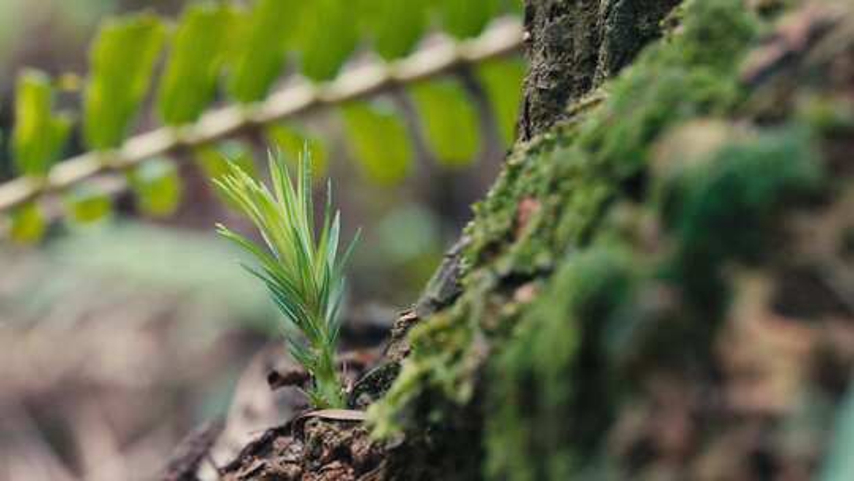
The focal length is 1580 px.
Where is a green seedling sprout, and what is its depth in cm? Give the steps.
Position in the image: (296, 266)
Edge pixels: (271, 155), (337, 405)
Size in pixels = √((337 − 271)² + (405 − 155)²) = 259 px
Physical size ≈ 6.3 cm
Depth = focal length × physical size / size in pixels = 1580 × 6.3 / 259 = 38.4 cm
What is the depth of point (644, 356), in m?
0.281
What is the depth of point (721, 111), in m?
0.299
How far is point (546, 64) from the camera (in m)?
0.397
